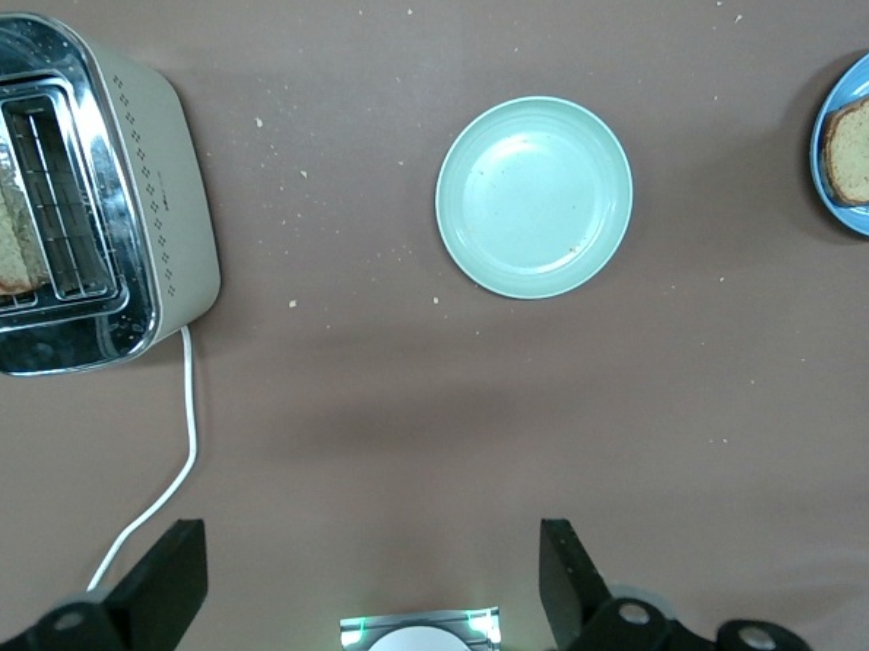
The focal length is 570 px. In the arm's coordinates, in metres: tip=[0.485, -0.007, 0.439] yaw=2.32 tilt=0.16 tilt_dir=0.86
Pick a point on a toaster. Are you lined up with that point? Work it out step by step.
Toaster: pixel (82, 127)
Going straight down, the gripper lands at: (393, 274)
Gap right in the picture: about -0.207 m
Gap up in the picture: about 0.136 m
Picture right, in the arm's axes = (cos(yaw), sin(yaw)) = (cos(2.32), sin(2.32)) = (-0.681, 0.732)
Picture up, in the arm's axes = (-sin(yaw), cos(yaw)) = (-0.732, -0.681)
Move = gap right * picture right + gap up * picture up = -0.207 * (-0.681, 0.732) + 0.136 * (-0.732, -0.681) = (0.041, -0.244) m
Target = tip + move = (0.485, -0.007) + (0.041, -0.244) = (0.526, -0.251) m
Length of the move = sqrt(0.041^2 + (-0.244)^2) = 0.247 m
Lined up (within 0.02 m)? 0.247 >= 0.02, so no
